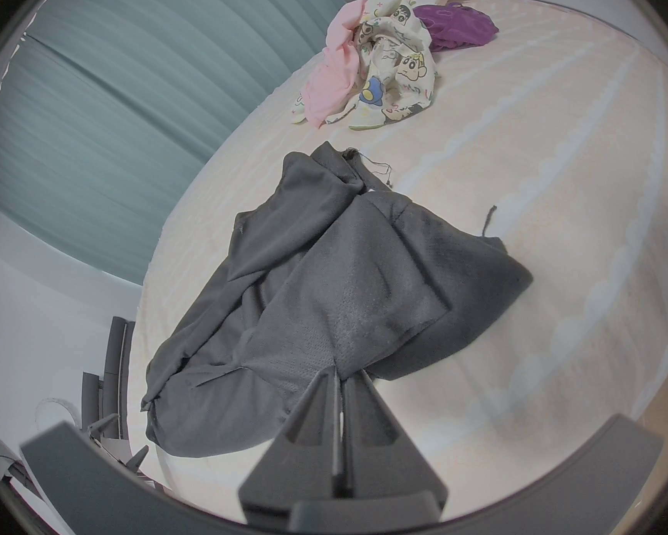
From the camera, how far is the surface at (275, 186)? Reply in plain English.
Judging by eye, the surface at (275, 186) is 27.7 cm from the camera.
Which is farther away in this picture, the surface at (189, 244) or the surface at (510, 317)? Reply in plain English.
Between the surface at (189, 244) and the surface at (510, 317), the more distant from the lens is the surface at (189, 244).
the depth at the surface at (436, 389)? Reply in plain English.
The surface at (436, 389) appears at a camera distance of 9.1 cm.
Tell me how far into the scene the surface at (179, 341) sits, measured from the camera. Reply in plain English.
The surface at (179, 341) has a depth from the camera of 25.5 cm.
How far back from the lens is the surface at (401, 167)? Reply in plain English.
The surface at (401, 167) is at a depth of 16.2 cm.
